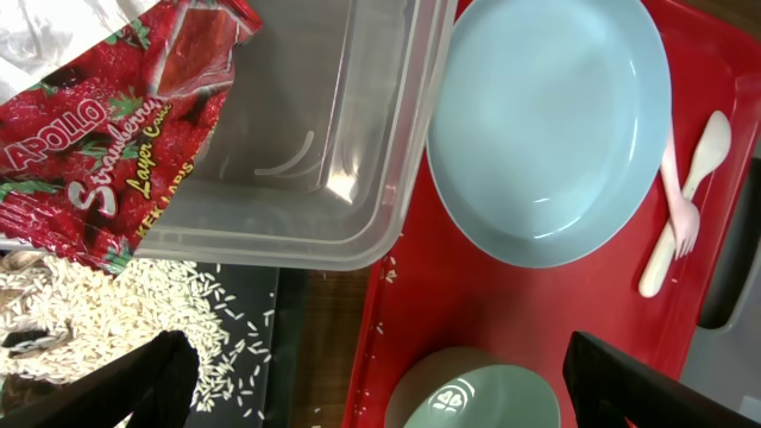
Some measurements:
how should the end effector move to reach the red-and-white wrapper at 113,132, relative to itself
Answer in inches. Roughly is fine. Write numbers in words.
three inches to the left; two inches up; two inches forward
Please report the up or down distance, in the wrist camera image, between the gripper's pointing line and the pale green bowl at 476,398. Answer in inches. Roughly is fine. Write numbers in words.
seven inches down
Along the gripper's pointing direction, would the pale green bowl at 476,398 lie beyond a 10 inches advance?
no
If the end effector travels 10 inches straight along where it's pointed, does it stop short of the light blue plate at 547,119?
no
